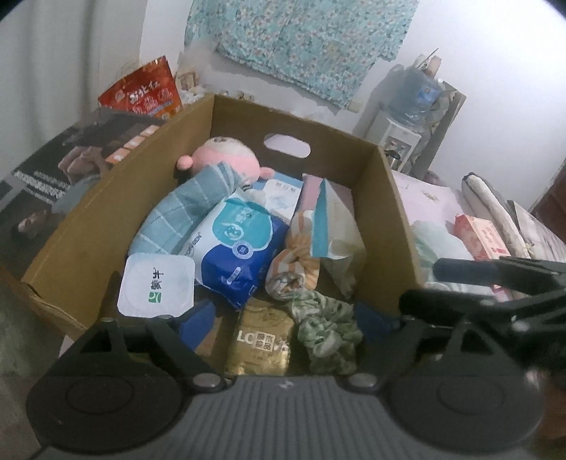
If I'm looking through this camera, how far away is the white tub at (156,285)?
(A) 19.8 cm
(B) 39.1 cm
A
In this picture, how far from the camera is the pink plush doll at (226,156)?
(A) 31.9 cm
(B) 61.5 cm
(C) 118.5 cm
A
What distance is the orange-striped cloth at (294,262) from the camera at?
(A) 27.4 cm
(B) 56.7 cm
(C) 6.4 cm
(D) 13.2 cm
A
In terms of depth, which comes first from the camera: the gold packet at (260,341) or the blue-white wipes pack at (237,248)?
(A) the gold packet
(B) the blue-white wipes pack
A
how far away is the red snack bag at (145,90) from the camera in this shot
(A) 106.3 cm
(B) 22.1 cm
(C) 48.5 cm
A
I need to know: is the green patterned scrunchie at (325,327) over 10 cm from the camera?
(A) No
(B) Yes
B
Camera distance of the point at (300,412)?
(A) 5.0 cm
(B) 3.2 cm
A
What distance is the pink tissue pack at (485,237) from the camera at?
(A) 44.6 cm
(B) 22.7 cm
A
